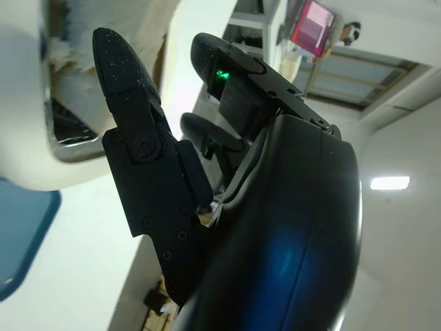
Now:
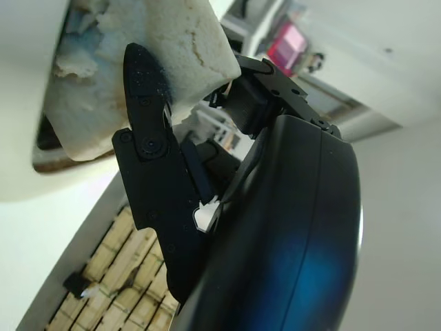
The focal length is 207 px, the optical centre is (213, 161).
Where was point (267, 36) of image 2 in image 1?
[285, 22]
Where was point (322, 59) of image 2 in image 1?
[358, 28]
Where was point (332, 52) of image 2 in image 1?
[367, 19]
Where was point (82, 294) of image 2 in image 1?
[161, 310]
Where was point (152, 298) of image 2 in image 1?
hidden
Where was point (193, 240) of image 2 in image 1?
on the gripper
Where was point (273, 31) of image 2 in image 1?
[291, 14]
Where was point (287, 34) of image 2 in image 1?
[309, 12]
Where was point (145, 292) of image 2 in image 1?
hidden
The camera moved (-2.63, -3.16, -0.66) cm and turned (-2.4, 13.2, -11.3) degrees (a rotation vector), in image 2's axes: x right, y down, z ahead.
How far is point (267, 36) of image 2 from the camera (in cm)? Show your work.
Same point in image 1: (285, 22)
Lens distortion: small
With the camera's turn undone = (285, 22) rotated by (2.4, -13.2, 11.3) degrees = (261, 31)
Parallax in x = 261 - 267 = -6 px, too small to triangulate
Depth ~ 123.4 cm
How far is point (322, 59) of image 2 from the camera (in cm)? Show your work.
Same point in image 1: (358, 28)
Lens distortion: small
With the camera's turn undone = (358, 28) rotated by (2.4, -13.2, 11.3) degrees = (319, 58)
Parallax in x = 319 - 322 = -3 px, too small to triangulate
Depth ~ 233.5 cm
